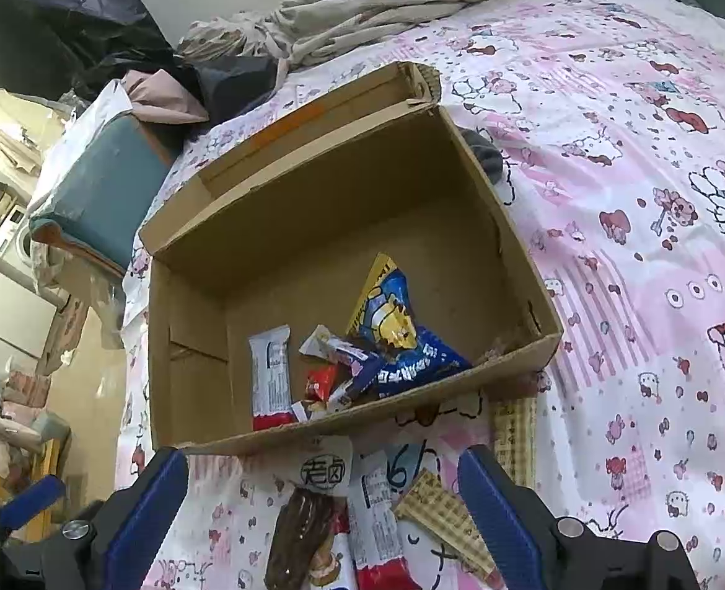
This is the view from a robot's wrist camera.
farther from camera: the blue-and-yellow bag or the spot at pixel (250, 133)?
The spot at pixel (250, 133)

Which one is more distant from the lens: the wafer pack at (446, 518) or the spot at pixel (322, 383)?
The spot at pixel (322, 383)

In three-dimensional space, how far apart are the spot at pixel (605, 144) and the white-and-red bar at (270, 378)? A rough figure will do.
Around 41 centimeters

